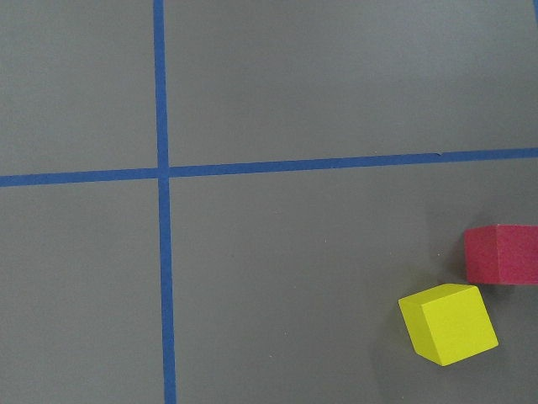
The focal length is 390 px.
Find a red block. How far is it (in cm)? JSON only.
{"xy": [501, 252], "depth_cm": 32.3}
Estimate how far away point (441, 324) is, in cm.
31.4
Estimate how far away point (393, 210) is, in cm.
37.3
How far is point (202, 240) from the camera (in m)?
0.36
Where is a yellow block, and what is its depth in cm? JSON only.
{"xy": [445, 316], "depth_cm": 31.6}
